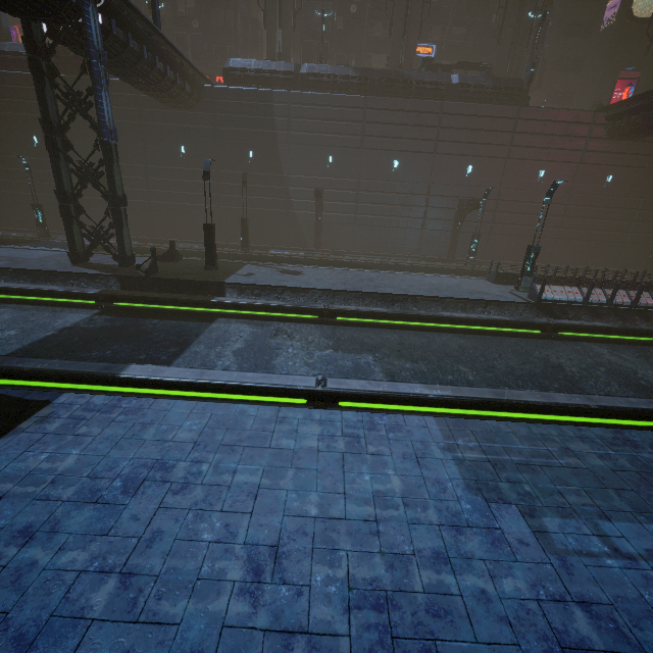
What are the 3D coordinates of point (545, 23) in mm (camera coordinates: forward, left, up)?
(31422, -21062, 29114)

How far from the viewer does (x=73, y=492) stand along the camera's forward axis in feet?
14.7

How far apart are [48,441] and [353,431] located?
5107mm

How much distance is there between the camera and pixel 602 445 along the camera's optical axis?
615 cm

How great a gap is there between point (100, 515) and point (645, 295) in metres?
23.0

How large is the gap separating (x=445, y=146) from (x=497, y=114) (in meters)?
4.38

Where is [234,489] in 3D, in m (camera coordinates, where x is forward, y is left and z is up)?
(4.70, 1.33, -2.34)

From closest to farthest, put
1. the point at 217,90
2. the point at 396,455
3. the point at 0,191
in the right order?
the point at 396,455 → the point at 217,90 → the point at 0,191

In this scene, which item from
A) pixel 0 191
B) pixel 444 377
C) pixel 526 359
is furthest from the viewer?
pixel 0 191

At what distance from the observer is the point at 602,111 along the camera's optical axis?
25.7m

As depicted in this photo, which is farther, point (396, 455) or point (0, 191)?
point (0, 191)

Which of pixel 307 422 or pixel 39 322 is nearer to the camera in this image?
pixel 307 422

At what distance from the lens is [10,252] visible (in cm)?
1936

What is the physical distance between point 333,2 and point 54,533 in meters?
43.4

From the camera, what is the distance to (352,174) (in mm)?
27625

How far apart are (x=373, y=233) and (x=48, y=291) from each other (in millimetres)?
23253

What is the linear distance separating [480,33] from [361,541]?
45.7 metres

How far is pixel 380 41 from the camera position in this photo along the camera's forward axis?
109 feet

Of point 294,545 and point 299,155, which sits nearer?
point 294,545

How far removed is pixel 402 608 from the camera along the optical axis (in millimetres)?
3434

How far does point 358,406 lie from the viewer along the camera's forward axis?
8359 mm

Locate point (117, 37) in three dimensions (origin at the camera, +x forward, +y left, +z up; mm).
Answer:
(15711, 10040, 13919)

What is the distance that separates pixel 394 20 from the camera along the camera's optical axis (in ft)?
89.6
